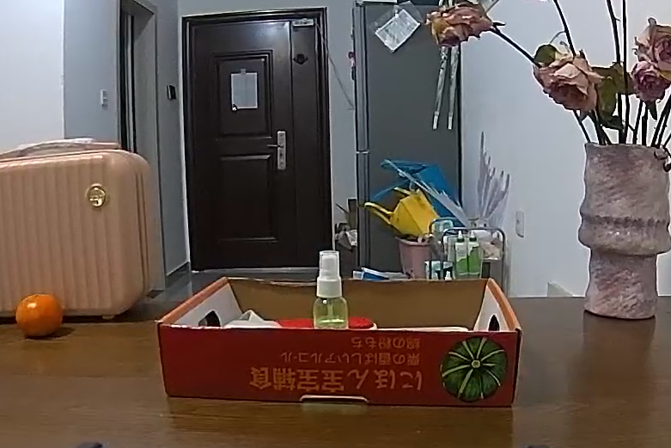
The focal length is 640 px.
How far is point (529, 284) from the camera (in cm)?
210.4
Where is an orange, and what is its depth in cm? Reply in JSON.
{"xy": [40, 314], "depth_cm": 80.1}
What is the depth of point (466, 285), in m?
0.759
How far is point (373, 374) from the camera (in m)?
0.564
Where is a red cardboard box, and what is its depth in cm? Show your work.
Pixel: (408, 360)
Endpoints: (159, 341), (519, 344)
Apparent span = √((519 − 159)² + (344 − 341)²) = 360 px
Physical span ≈ 32.8 cm
Depth = focal length × physical span / apparent span = 640 × 32.8 / 360 = 58.3 cm
